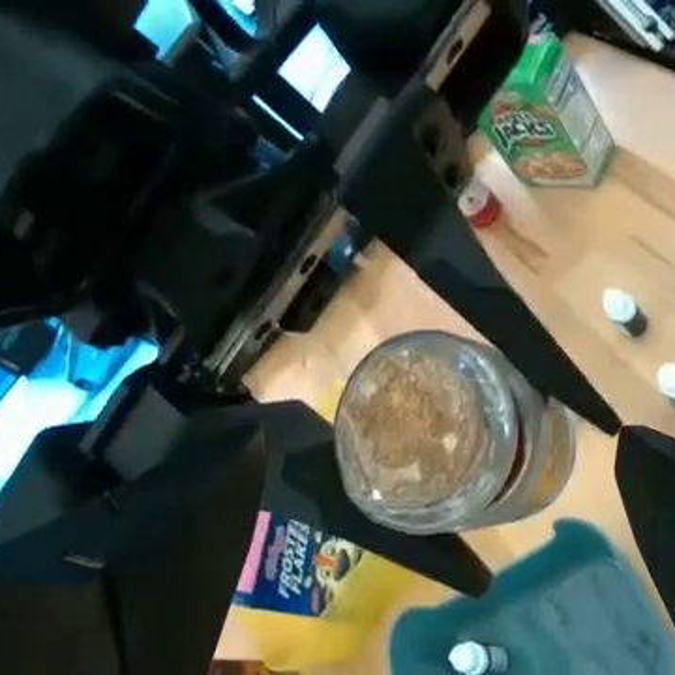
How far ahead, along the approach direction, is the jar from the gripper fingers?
0.6 centimetres
